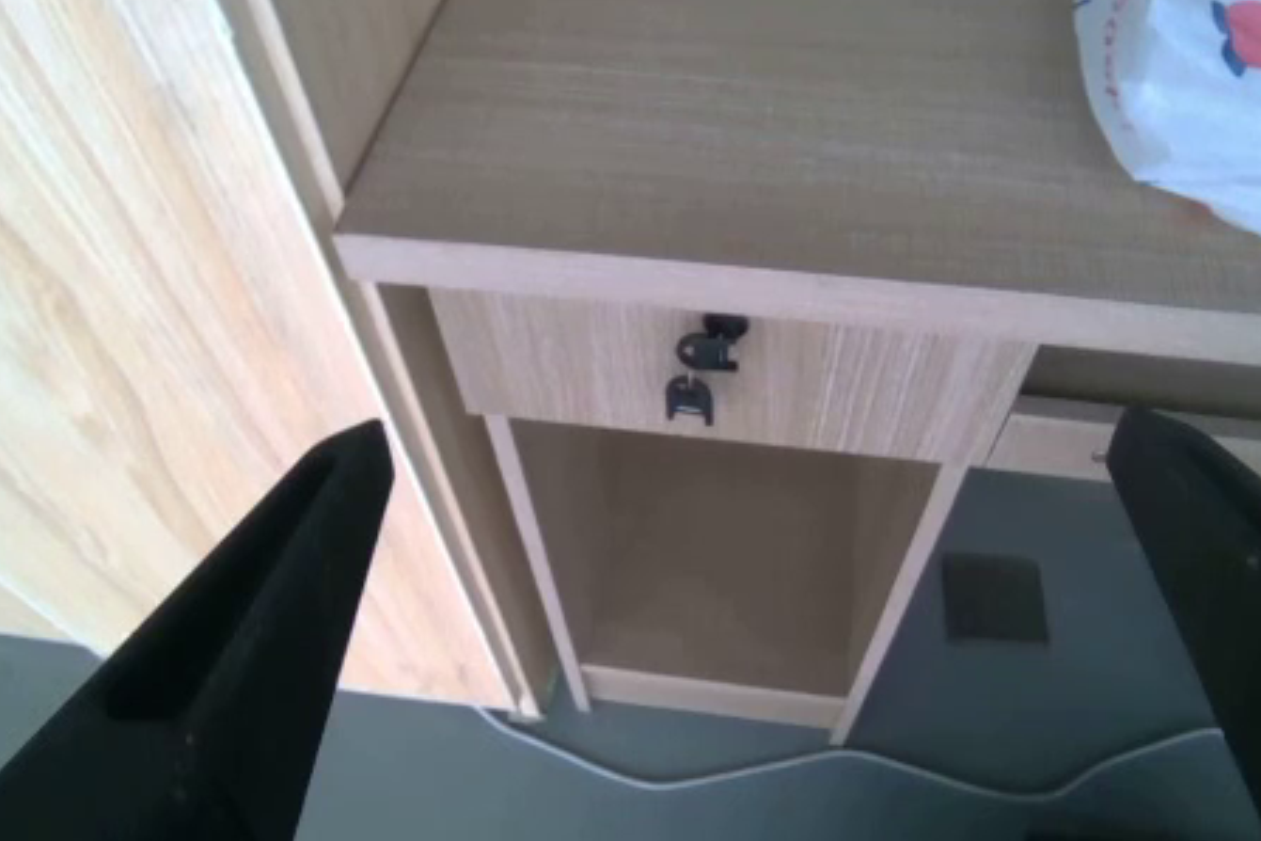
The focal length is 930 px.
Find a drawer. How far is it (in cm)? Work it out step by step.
Location: (839, 388)
Edge pixels: (450, 350), (1003, 404)
Size in pixels = √((1003 - 450)² + (404 - 350)²) = 556 px
Physical size ≈ 28.9 cm
Depth = focal length · physical size / size in pixels = 930 · 28.9 / 556 = 48.3 cm
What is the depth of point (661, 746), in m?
0.995
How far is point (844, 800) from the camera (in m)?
0.958
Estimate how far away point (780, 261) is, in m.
0.399
